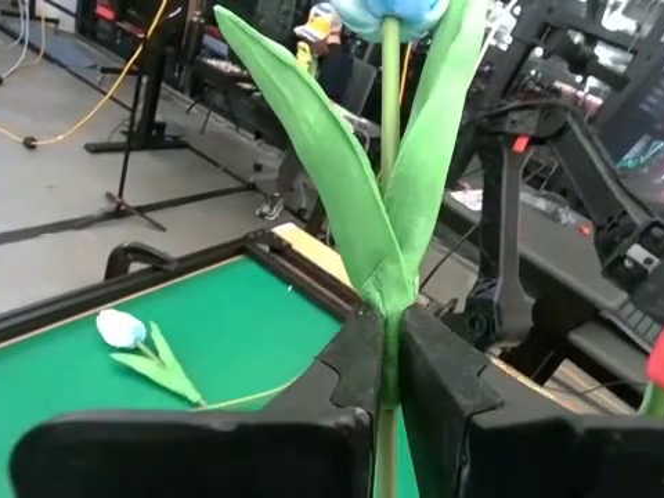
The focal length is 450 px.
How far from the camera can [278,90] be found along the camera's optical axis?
0.364ft

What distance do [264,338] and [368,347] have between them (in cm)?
51.1

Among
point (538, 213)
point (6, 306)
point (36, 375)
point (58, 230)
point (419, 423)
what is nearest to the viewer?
point (419, 423)

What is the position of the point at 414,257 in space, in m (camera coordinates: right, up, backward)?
(0.020, -0.002, -0.109)

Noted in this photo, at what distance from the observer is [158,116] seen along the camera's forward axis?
3.46 m

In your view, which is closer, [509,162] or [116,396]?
[116,396]

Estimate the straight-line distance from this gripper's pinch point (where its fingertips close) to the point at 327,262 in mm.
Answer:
676

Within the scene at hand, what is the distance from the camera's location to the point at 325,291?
2.302ft

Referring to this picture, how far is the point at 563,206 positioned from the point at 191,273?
933 mm

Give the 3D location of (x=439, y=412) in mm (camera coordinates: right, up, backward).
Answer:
(16, -25, -67)

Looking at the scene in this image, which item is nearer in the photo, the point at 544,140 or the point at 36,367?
the point at 36,367

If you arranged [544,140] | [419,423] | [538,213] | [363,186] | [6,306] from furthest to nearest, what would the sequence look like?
[6,306], [538,213], [544,140], [363,186], [419,423]

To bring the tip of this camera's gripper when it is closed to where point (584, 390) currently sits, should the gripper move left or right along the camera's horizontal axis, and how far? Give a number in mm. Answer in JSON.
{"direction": "right", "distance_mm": 439}

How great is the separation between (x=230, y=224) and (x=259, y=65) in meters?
2.53

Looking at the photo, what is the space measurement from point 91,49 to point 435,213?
15.941 feet

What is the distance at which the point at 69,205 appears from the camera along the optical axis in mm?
2186

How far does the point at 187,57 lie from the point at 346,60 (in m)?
1.01

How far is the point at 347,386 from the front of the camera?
0.07 meters

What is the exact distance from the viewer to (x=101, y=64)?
3.87 metres

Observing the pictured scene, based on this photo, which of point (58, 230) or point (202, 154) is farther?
point (202, 154)

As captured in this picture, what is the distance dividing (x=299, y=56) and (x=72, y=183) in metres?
1.34

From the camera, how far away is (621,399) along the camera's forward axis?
2.454 ft

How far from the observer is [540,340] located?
0.83 meters

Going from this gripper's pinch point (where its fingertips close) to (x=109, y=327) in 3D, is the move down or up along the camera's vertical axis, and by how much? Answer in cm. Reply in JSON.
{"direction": "down", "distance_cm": 6.1}

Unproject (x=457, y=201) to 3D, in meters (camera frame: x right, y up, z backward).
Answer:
(0.268, 0.102, -0.949)

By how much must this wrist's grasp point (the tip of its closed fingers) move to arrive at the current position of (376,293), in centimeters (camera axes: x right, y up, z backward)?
(-0.3, 1.0, 0.5)

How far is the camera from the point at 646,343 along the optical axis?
790 millimetres
